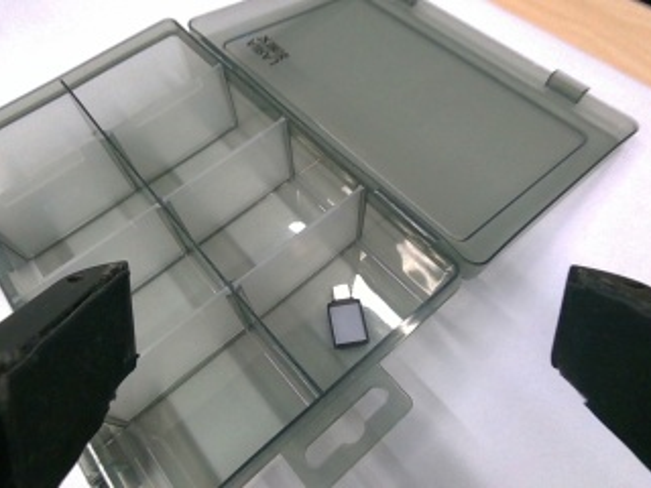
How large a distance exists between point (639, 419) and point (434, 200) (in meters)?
0.15

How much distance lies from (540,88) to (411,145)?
0.266ft

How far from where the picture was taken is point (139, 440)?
0.551ft

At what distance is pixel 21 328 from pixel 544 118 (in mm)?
246

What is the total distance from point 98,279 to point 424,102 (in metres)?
0.21

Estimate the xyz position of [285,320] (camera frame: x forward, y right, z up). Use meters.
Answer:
(0.190, -0.017, -0.033)

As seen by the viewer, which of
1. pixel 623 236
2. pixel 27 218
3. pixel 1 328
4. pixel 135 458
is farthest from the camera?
pixel 623 236

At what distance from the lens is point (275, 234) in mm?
210

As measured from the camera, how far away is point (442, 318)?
19.1cm

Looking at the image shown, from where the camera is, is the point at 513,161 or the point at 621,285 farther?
the point at 513,161

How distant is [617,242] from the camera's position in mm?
206

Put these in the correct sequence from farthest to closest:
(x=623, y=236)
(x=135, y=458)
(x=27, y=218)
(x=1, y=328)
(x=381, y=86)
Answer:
1. (x=381, y=86)
2. (x=623, y=236)
3. (x=27, y=218)
4. (x=135, y=458)
5. (x=1, y=328)

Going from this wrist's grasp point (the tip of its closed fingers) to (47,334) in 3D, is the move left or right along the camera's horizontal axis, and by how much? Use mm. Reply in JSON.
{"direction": "left", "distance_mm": 40}

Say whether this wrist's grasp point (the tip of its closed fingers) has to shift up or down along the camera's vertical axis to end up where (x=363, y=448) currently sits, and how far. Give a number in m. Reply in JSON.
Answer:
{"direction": "down", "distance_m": 0.056}

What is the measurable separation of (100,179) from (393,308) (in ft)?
0.48

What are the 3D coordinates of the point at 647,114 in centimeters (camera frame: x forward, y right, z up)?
(24.1, 16.8, 6.8)

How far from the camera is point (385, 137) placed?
232mm

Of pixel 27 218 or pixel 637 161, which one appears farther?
pixel 637 161

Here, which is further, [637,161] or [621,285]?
[637,161]

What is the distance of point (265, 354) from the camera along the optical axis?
18.3 centimetres

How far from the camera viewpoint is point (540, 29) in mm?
280

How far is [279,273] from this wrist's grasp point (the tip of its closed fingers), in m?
0.06

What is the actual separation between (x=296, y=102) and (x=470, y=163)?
0.312ft

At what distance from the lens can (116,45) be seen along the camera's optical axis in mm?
213

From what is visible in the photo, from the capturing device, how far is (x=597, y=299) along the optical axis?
7.8cm

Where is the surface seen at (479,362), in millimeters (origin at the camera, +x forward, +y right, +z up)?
(182, 62, -48)

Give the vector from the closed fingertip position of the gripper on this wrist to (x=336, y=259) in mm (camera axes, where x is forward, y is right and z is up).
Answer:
(90, 3, 0)
